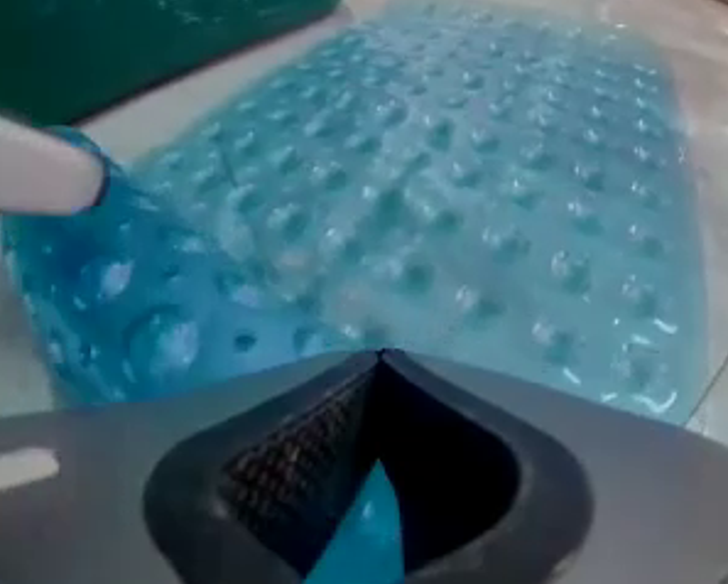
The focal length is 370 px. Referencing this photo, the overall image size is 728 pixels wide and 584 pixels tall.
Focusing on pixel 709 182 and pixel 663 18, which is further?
pixel 663 18

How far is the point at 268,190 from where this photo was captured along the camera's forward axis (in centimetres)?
24.6

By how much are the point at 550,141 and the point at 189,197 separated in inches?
10.78

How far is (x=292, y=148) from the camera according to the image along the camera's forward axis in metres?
0.27

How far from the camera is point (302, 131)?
277 mm

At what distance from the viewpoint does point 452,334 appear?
182mm

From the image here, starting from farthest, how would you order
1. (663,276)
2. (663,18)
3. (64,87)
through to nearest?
(663,18) → (64,87) → (663,276)

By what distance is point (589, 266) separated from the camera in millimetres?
190

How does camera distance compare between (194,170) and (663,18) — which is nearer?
(194,170)

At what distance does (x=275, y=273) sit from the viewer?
21.1cm

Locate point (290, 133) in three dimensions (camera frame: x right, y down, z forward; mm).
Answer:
(-61, -125, 278)

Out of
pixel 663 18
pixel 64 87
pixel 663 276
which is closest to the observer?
pixel 663 276

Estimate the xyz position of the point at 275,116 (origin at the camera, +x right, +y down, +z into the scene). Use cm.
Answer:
(-7.9, -14.8, 29.3)

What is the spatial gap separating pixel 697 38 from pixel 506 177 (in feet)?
1.65

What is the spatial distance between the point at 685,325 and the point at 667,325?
1.1 cm

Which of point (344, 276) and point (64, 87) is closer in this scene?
point (344, 276)

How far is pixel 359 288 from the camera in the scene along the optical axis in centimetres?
20.0

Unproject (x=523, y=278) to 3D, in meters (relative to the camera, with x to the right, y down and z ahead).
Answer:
(0.085, -0.004, 0.193)

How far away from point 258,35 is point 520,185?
1.194 feet

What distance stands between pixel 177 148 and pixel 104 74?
139 millimetres

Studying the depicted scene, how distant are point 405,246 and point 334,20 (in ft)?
1.29

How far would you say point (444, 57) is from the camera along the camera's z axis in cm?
32.8

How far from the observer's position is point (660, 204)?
0.667ft
